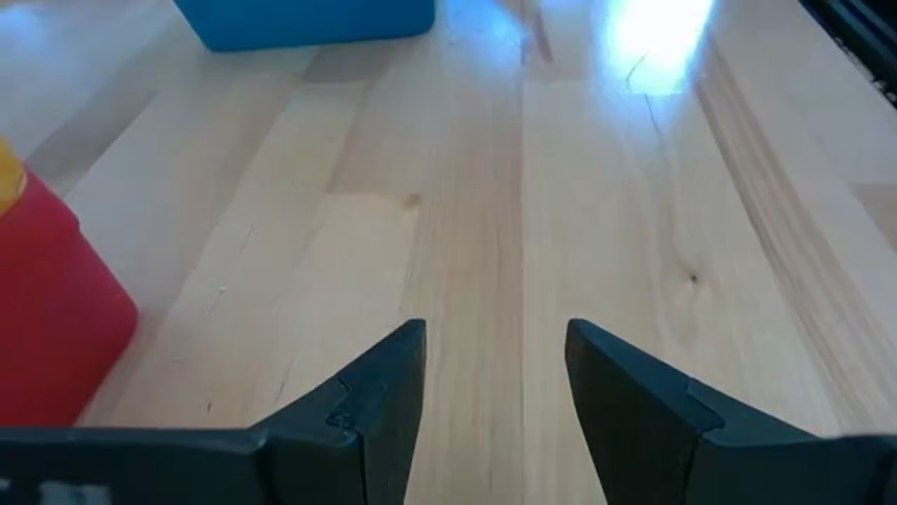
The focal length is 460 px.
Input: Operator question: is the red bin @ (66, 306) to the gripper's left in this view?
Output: Yes
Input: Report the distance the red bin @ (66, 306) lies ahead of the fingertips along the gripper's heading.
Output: About 3.6cm
